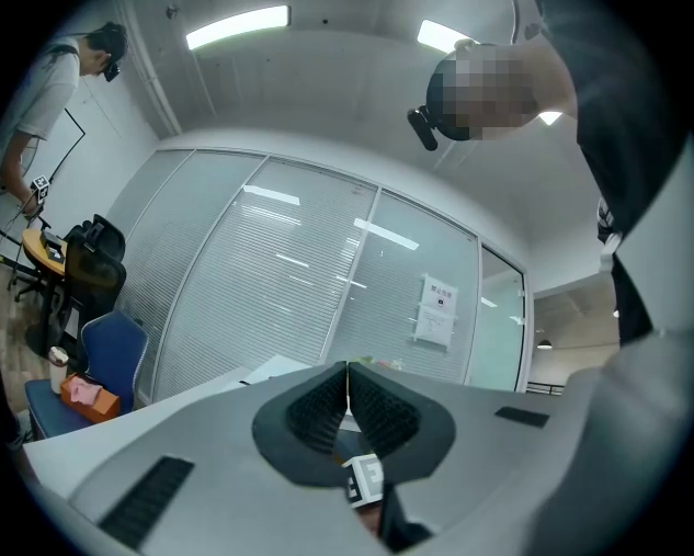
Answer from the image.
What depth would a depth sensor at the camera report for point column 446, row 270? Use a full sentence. From the viewpoint of this photo, point column 446, row 270 is 1.38 m away.
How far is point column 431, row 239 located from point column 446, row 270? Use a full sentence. Measured point to point, point column 431, row 239 and point column 446, row 270 are 0.32 m apart.
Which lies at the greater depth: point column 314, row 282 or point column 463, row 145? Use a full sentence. From the camera's viewpoint, the farther of point column 314, row 282 and point column 463, row 145 is point column 463, row 145.
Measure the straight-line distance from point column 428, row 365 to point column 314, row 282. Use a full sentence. The straight-line distance between point column 428, row 365 and point column 314, row 282 is 1.09 m.
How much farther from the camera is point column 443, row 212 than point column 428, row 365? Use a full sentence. The depth offset of point column 443, row 212 relative to point column 428, row 365 is 0.42 m.
